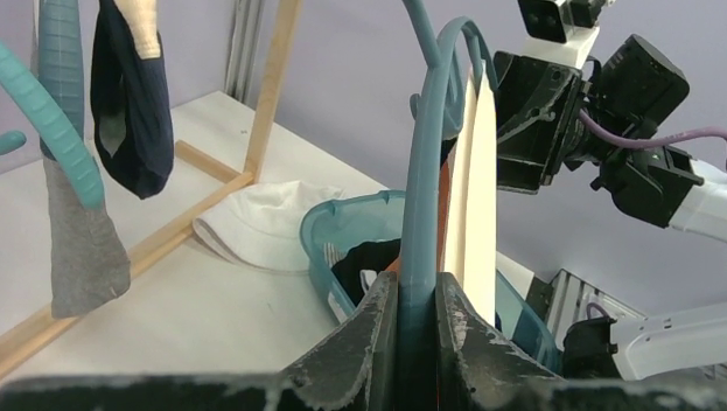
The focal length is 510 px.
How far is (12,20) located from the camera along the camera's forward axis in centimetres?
62.5

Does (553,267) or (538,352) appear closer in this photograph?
(538,352)

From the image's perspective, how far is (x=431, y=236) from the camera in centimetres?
13.7

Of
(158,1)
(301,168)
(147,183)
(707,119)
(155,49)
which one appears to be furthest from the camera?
(301,168)

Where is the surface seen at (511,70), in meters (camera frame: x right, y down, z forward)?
(0.121, -0.110, 0.401)

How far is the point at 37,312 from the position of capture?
21.37 inches

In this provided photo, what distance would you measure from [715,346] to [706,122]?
1.225ft

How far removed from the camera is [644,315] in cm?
87.2

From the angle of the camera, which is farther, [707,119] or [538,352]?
[707,119]

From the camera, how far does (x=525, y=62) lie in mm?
401

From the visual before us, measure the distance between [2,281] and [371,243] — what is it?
42.3 cm

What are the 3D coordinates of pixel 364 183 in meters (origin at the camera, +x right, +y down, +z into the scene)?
(0.005, -0.039, 0.937)

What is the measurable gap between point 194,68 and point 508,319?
69.2cm

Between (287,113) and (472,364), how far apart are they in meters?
0.999

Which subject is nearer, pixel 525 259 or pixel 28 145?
pixel 28 145

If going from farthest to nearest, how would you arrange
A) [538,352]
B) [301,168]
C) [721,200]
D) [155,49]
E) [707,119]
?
[301,168], [707,119], [538,352], [721,200], [155,49]

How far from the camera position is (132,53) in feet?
1.006

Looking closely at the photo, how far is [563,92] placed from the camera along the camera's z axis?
0.366m

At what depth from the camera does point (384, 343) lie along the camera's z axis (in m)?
0.093

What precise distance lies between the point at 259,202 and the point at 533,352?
44.0 cm

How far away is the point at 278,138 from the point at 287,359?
1.542ft

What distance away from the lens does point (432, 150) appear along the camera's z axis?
0.161 m

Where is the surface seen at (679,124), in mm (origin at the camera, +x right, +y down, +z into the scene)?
(486, -126, 724)
